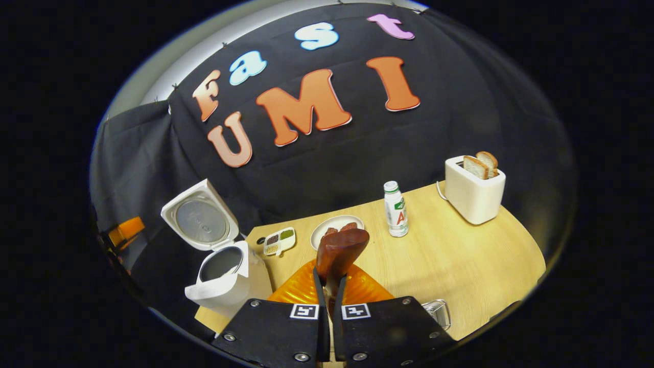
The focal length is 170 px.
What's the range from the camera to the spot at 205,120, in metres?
Measured from the camera, the spot at 205,120 is 0.698 metres away.
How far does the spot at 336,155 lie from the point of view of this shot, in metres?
The range from the camera to the spot at 336,155 is 0.712 metres.
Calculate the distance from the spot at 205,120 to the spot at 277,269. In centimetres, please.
The vector from the spot at 205,120 to the spot at 277,269 has a length of 97.8 centimetres.
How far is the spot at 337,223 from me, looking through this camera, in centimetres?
Seen from the camera, the spot at 337,223 lies at a depth of 65.0 centimetres.
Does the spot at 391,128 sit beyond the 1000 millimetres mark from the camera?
no
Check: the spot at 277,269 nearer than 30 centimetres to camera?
no
